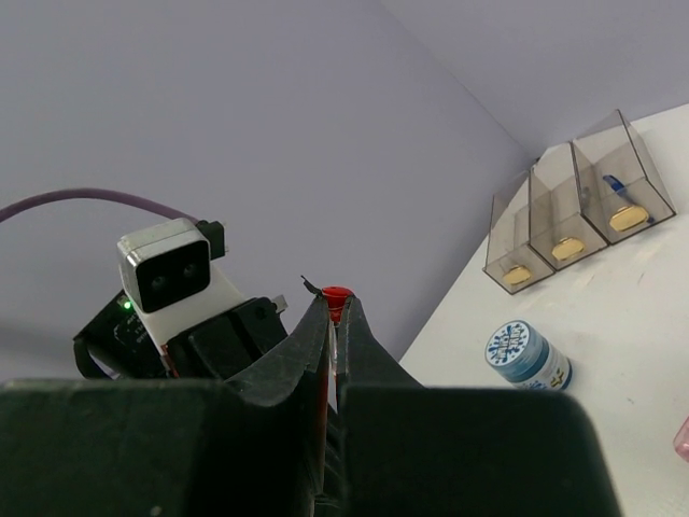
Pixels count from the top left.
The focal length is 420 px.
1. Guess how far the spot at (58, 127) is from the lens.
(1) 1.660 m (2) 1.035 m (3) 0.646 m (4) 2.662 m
(3) 0.646 m
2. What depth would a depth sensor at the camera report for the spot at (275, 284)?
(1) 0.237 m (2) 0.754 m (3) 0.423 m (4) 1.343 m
(2) 0.754 m
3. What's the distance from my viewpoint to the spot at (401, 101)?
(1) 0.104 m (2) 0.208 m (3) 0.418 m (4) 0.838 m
(4) 0.838 m
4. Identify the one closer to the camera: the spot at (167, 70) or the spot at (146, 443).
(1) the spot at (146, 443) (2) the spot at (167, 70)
(1) the spot at (146, 443)
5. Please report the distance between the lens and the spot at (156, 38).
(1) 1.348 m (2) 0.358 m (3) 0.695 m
(3) 0.695 m
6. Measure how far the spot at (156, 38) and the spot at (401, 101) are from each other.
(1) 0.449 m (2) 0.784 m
(1) 0.449 m
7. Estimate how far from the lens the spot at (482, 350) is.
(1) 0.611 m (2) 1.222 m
(1) 0.611 m
